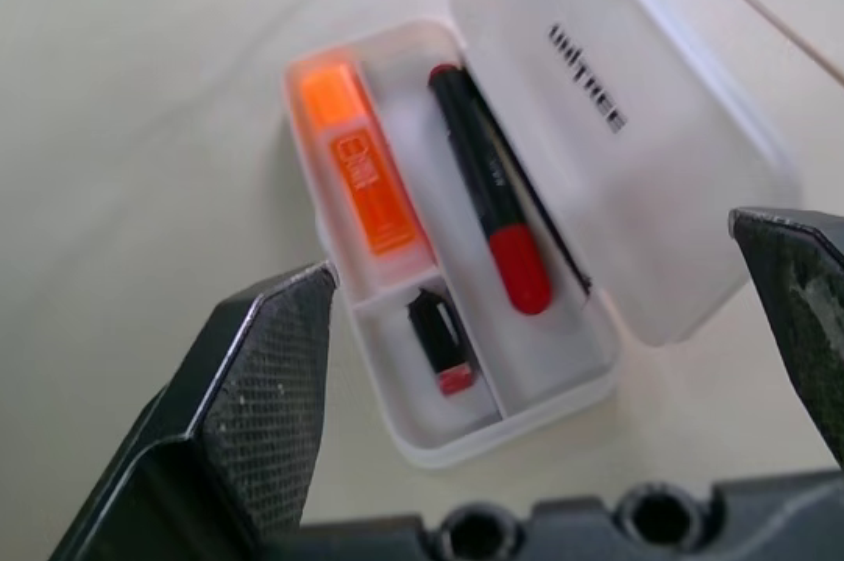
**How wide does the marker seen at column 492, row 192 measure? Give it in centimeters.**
1.7 cm

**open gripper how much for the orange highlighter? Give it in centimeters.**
I'd say 2.1 cm.

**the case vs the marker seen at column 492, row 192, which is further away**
Looks like the marker.

